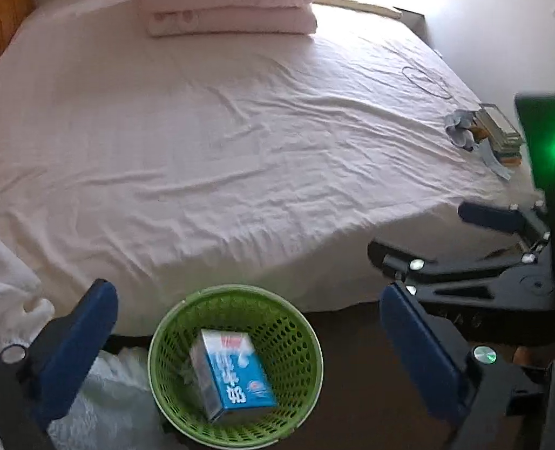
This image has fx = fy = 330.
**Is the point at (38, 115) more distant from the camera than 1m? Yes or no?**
No

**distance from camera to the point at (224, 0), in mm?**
Around 884mm

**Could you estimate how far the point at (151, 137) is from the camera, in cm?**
Around 70cm

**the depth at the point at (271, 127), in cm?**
Around 79cm

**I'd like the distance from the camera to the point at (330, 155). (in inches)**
Around 31in

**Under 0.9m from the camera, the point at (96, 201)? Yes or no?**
Yes

